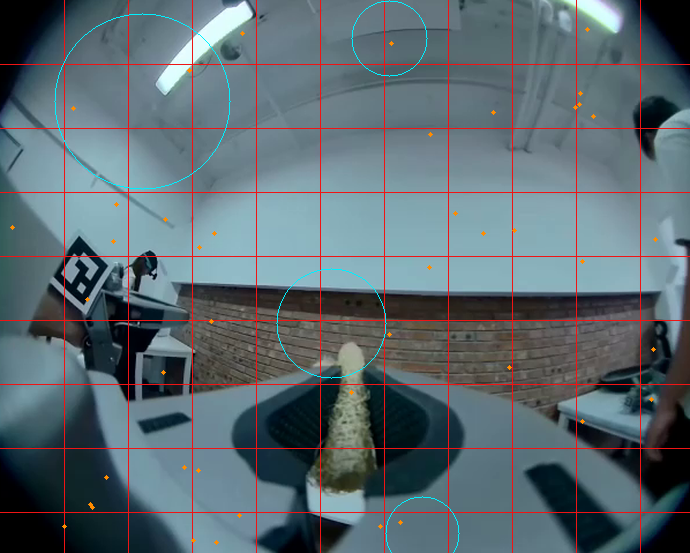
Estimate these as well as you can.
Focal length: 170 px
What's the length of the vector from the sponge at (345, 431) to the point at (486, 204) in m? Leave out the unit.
1.353
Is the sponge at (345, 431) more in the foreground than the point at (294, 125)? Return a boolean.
true
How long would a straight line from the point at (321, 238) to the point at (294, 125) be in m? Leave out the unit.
1.413
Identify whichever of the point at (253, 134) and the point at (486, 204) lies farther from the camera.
point at (253, 134)
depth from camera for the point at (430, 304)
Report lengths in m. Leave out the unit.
0.940
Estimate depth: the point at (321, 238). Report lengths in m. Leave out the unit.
1.149
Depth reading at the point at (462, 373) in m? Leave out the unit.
0.755
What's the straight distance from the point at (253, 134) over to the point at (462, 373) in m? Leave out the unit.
2.852
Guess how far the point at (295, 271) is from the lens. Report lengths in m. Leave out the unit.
1.115
